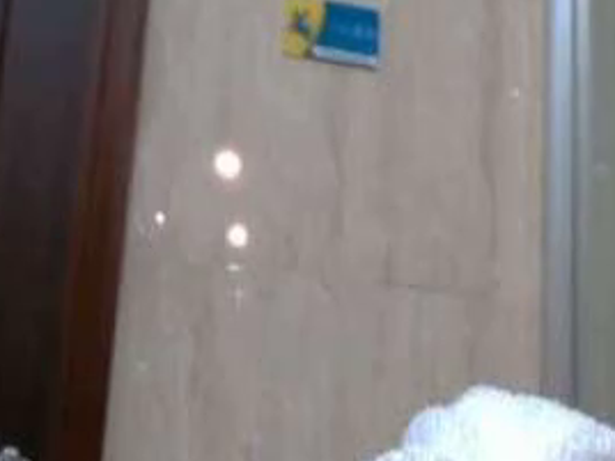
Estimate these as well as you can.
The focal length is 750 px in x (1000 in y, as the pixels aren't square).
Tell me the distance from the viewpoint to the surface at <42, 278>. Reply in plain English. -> The surface at <42, 278> sits 96.2 centimeters from the camera.
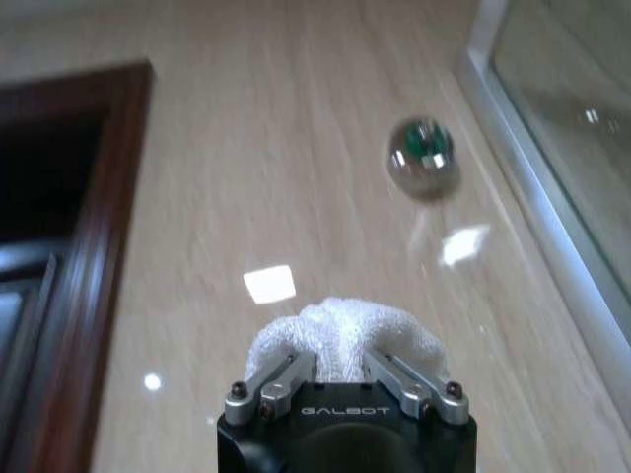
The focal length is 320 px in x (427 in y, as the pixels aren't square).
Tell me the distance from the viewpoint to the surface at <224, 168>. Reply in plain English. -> The surface at <224, 168> sits 45.8 centimeters from the camera.
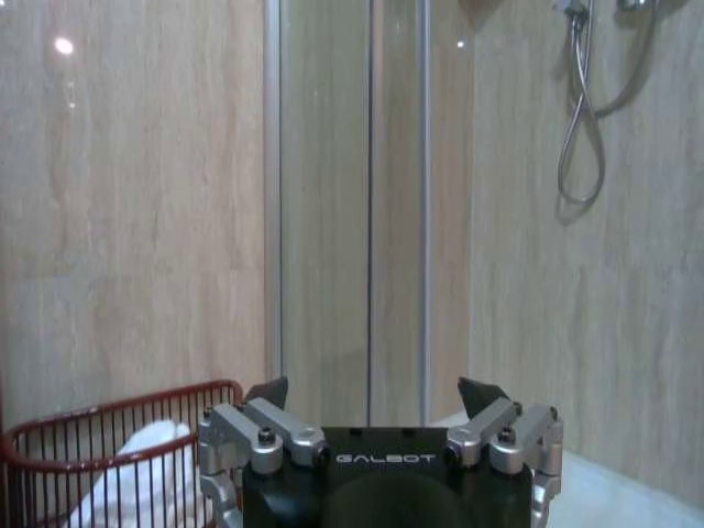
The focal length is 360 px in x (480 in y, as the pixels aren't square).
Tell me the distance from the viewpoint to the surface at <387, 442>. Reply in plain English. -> The surface at <387, 442> sits 14.2 centimeters from the camera.
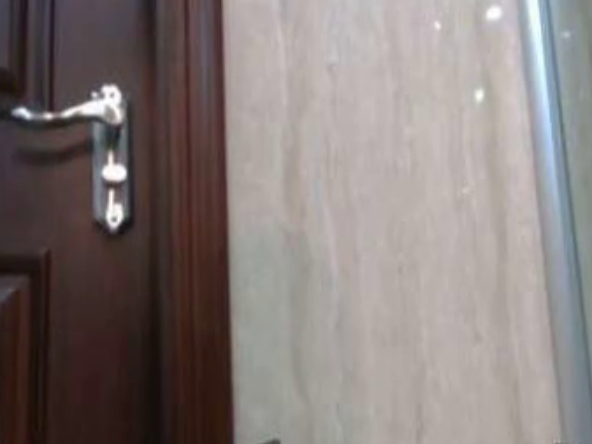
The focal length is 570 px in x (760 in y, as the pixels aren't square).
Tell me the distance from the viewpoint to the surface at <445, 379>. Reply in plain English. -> The surface at <445, 379> sits 72.4 centimeters from the camera.
